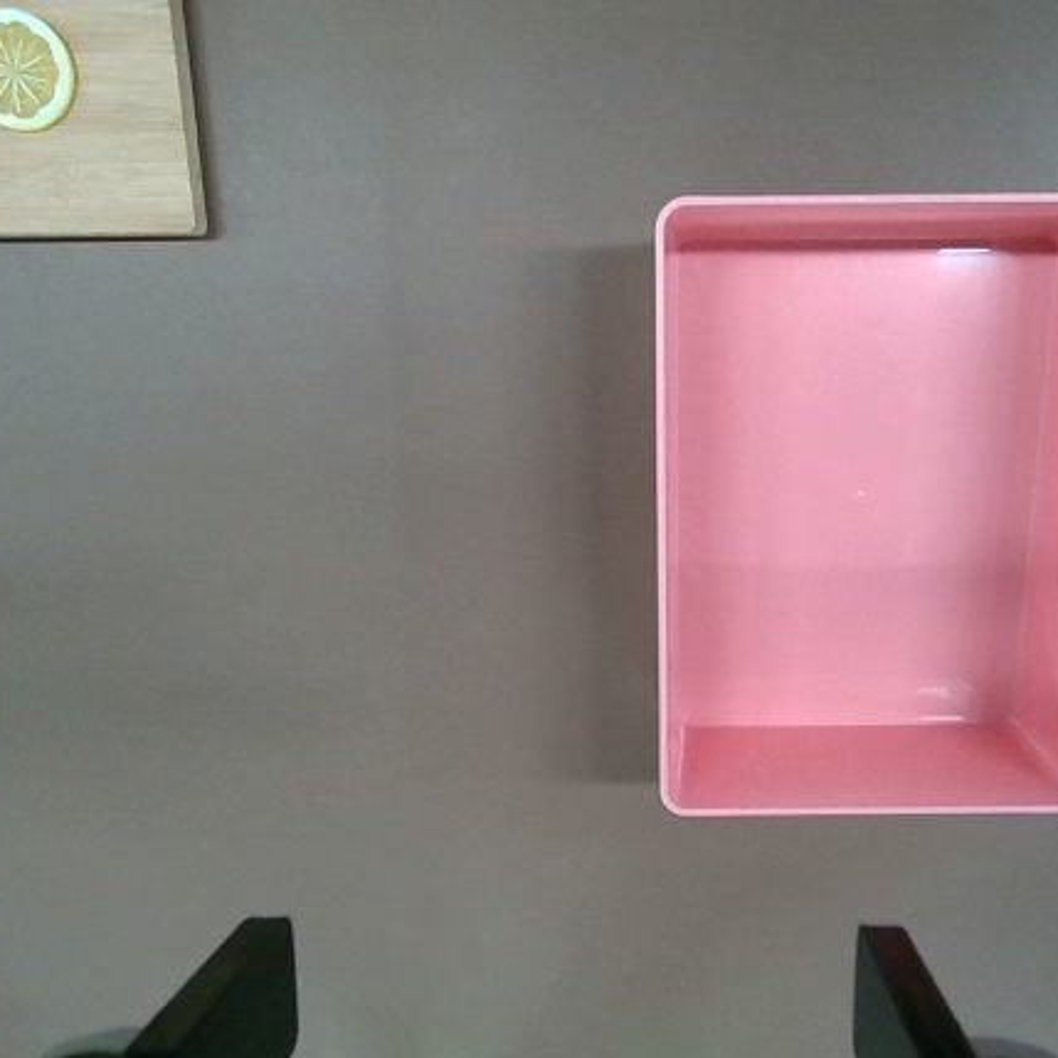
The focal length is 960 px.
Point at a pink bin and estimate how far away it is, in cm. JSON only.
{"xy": [898, 770], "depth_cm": 56.1}
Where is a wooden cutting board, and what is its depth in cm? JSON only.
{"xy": [102, 149], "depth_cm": 51.9}
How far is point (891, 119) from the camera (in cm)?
52.1
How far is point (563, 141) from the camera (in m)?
0.526
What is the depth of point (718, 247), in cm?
53.7
